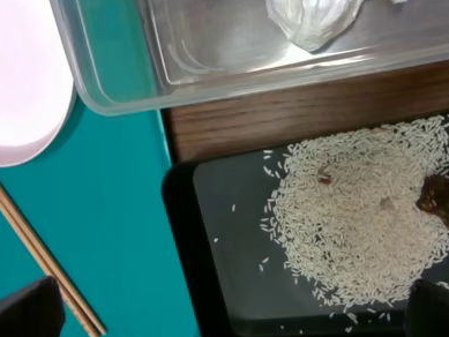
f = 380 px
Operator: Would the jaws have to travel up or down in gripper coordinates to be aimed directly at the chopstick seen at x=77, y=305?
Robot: down
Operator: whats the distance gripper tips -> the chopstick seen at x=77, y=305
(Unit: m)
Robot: 0.337 m
